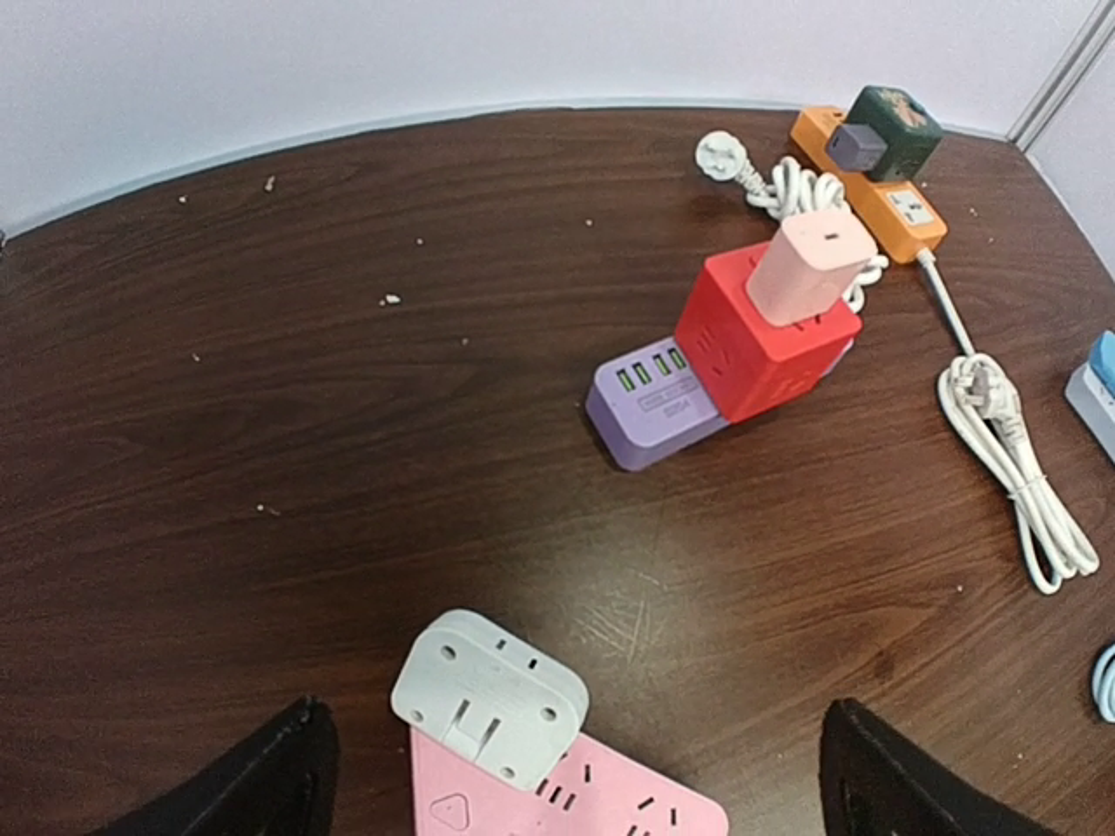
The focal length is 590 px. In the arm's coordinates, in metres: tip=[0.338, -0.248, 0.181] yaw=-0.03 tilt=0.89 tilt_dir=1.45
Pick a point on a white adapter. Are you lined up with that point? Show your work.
White adapter: pixel (500, 704)
Going straight down, the gripper lands at: (544, 721)
Gap right in the image ≈ -0.015 m
Gap up in the image ≈ 0.006 m
Image right, in the arm's axes = (cos(yaw), sin(yaw)) = (cos(-0.03), sin(-0.03)) = (1.000, -0.030)
Image up, in the arm's axes = (-sin(yaw), cos(yaw)) = (0.030, 1.000)
Move = gap right × image right + gap up × image up = -0.015 × (1.000, -0.030) + 0.006 × (0.030, 1.000) = (-0.015, 0.006) m
Target = tip + move = (0.338, -0.248) + (-0.015, 0.006) = (0.323, -0.242) m
Distance to move = √((-0.015)² + 0.006²) = 0.016 m
Lined up (within 0.02 m)? 0.016 < 0.02, so yes
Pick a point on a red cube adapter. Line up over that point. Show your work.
Red cube adapter: pixel (753, 366)
Going straight down, the gripper lands at: (544, 721)
Gap right in the image ≈ 0.085 m
Gap up in the image ≈ 0.143 m
Image right, in the arm's axes = (cos(yaw), sin(yaw)) = (cos(-0.03), sin(-0.03)) = (1.000, -0.030)
Image up, in the arm's axes = (-sin(yaw), cos(yaw)) = (0.030, 1.000)
Move = gap right × image right + gap up × image up = 0.085 × (1.000, -0.030) + 0.143 × (0.030, 1.000) = (0.089, 0.140) m
Target = tip + move = (0.338, -0.248) + (0.089, 0.140) = (0.427, -0.108) m
Distance to move = √(0.089² + 0.140²) = 0.166 m
Lined up to begin with (within 0.02 m)? 0.166 ≥ 0.02, so no
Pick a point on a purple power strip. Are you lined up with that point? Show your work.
Purple power strip: pixel (648, 404)
Going straight down, the gripper lands at: (544, 721)
Gap right in the image ≈ 0.049 m
Gap up in the image ≈ 0.147 m
Image right, in the arm's axes = (cos(yaw), sin(yaw)) = (cos(-0.03), sin(-0.03)) = (1.000, -0.030)
Image up, in the arm's axes = (-sin(yaw), cos(yaw)) = (0.030, 1.000)
Move = gap right × image right + gap up × image up = 0.049 × (1.000, -0.030) + 0.147 × (0.030, 1.000) = (0.053, 0.146) m
Target = tip + move = (0.338, -0.248) + (0.053, 0.146) = (0.391, -0.102) m
Distance to move = √(0.053² + 0.146²) = 0.155 m
Lined up (within 0.02 m)? 0.155 ≥ 0.02, so no
